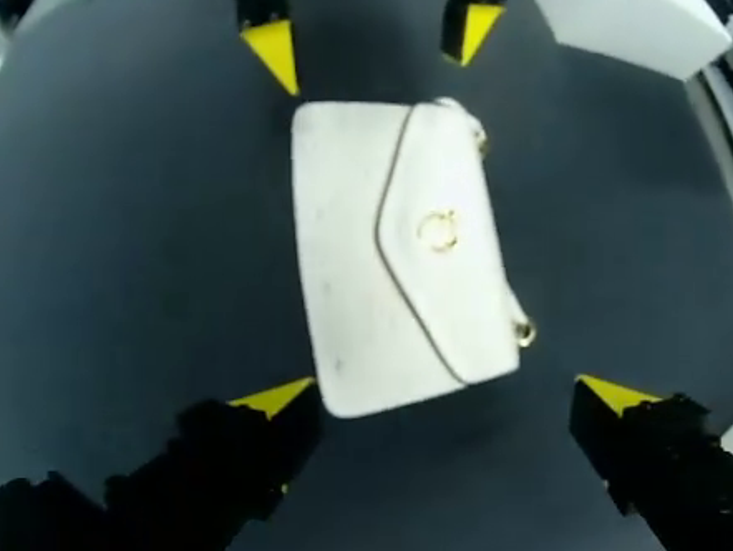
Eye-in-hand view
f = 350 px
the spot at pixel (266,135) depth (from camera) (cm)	28.2
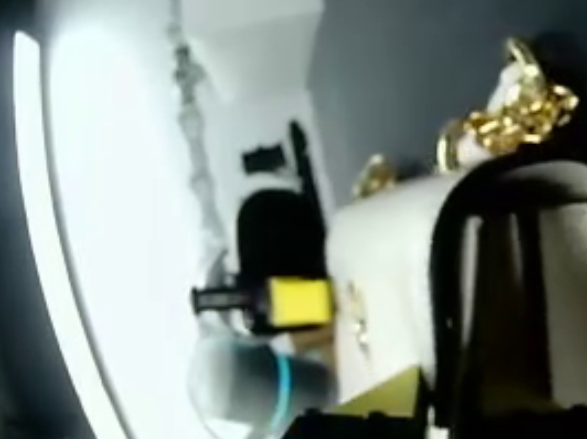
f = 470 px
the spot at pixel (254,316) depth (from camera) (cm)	35.4
